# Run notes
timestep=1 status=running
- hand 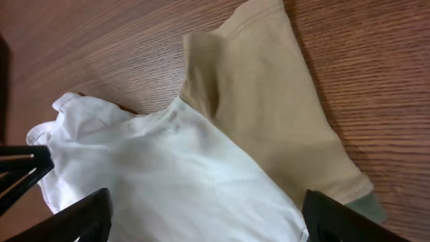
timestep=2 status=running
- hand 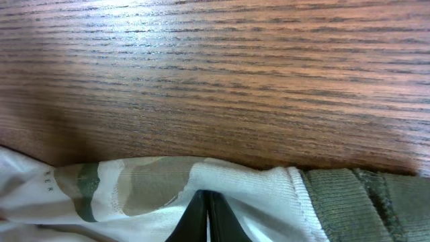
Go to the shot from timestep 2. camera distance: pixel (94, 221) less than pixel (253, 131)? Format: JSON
{"estimate": false}

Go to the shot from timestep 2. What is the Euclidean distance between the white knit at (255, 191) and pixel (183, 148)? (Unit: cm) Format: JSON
{"estimate_cm": 3.6}

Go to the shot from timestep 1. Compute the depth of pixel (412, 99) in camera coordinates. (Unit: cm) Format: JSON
{"estimate_cm": 10.3}

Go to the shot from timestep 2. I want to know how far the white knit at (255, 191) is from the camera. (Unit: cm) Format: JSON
{"estimate_cm": 8.0}

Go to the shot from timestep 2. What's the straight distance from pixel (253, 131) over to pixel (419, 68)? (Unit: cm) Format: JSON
{"estimate_cm": 5.3}

